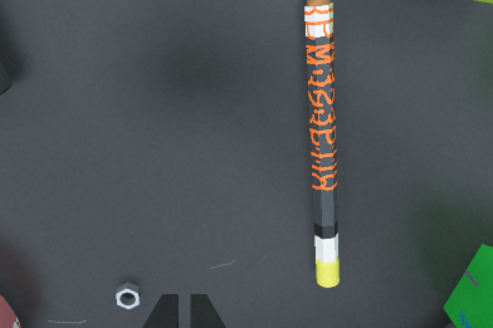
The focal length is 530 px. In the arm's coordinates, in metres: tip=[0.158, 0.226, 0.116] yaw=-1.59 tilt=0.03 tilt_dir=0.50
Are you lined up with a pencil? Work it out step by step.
Pencil: pixel (322, 123)
Spot straight below the gripper: (188, 166)
Offset right in the picture ≈ 0.049 m
Offset up in the picture ≈ 0.021 m
Picture right, in the arm's axes = (cos(yaw), sin(yaw)) = (cos(-1.59), sin(-1.59)) = (-0.019, -1.000)
Picture up, in the arm's axes = (-sin(yaw), cos(yaw)) = (1.000, -0.019)
Move = offset right · picture right + offset up · picture up = 0.049 · (-0.019, -1.000) + 0.021 · (1.000, -0.019) = (0.020, -0.049) m
Goal = tip + move = (0.158, 0.226) + (0.020, -0.049) = (0.178, 0.177) m
Length of the move = √(0.020² + (-0.049)²) = 0.053 m
Lined up (within 0.02 m)? 0.053 ≥ 0.02, so no
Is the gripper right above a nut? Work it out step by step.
Nut: pixel (126, 300)
Spot straight below the gripper: (188, 166)
Offset right in the picture ≈ -0.027 m
Offset up in the picture ≈ -0.063 m
Picture right, in the arm's axes = (cos(yaw), sin(yaw)) = (cos(-1.59), sin(-1.59)) = (-0.019, -1.000)
Picture up, in the arm's axes = (-sin(yaw), cos(yaw)) = (1.000, -0.019)
Move = offset right · picture right + offset up · picture up = -0.027 · (-0.019, -1.000) + (-0.063) · (1.000, -0.019) = (-0.062, 0.028) m
Goal = tip + move = (0.158, 0.226) + (-0.062, 0.028) = (0.096, 0.254) m
Length of the move = √((-0.062)² + 0.028²) = 0.068 m
Lined up (within 0.02 m)? 0.068 ≥ 0.02, so no
